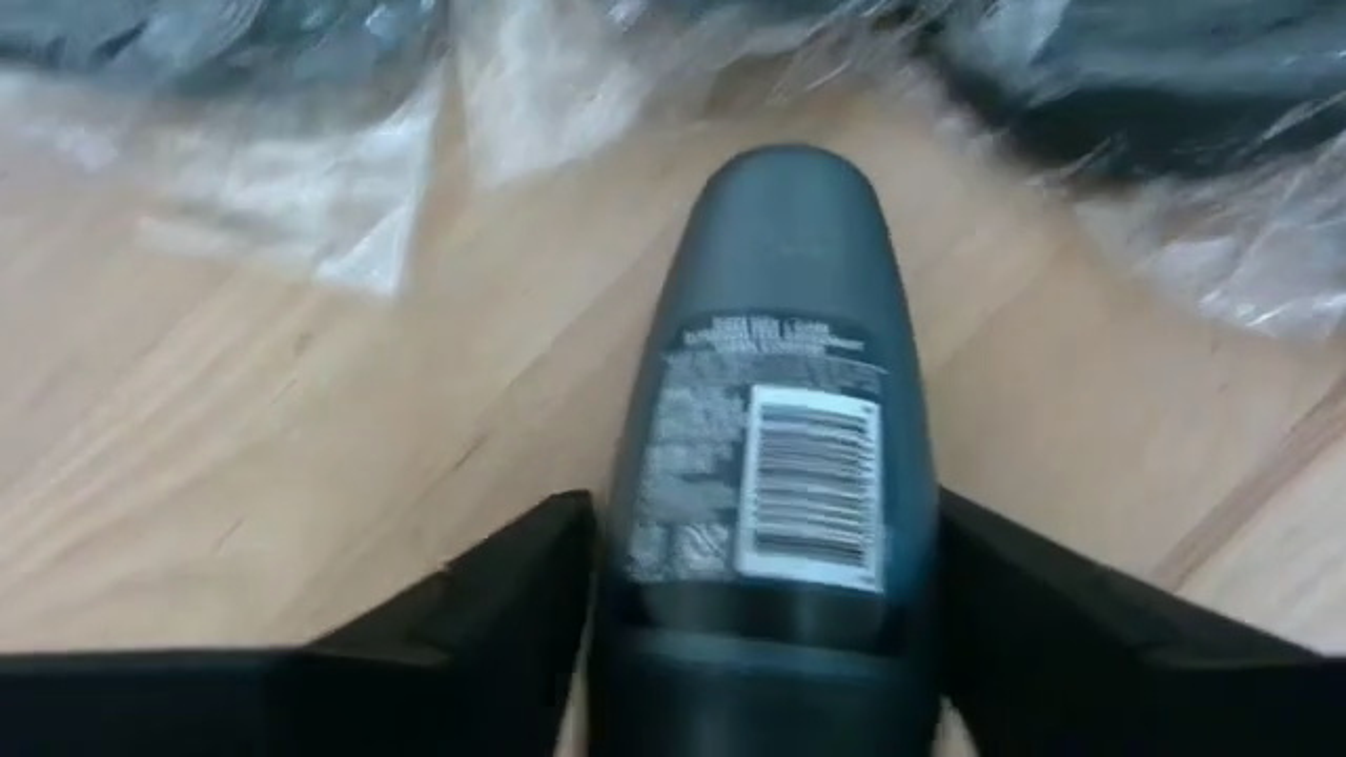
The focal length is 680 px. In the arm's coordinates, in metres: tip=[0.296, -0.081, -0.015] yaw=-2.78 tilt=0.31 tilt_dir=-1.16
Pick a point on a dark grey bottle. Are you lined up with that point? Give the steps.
Dark grey bottle: at (777, 440)
Going straight down, the gripper lands at: (741, 505)
Gap right in the picture: about 0.003 m
Gap up in the picture: about 0.014 m
Picture right, in the arm's axes = (cos(yaw), sin(yaw)) = (cos(-2.78), sin(-2.78)) = (-0.935, -0.354)
Picture up, in the arm's axes = (-sin(yaw), cos(yaw)) = (0.354, -0.935)
Move = gap right * picture right + gap up * picture up = 0.003 * (-0.935, -0.354) + 0.014 * (0.354, -0.935) = (0.002, -0.014) m
Goal = tip + move = (0.296, -0.081) + (0.002, -0.014) = (0.298, -0.095) m
Distance to move = sqrt(0.002^2 + (-0.014)^2) = 0.014 m
Lined up (within 0.02 m)? 0.014 < 0.02, so yes
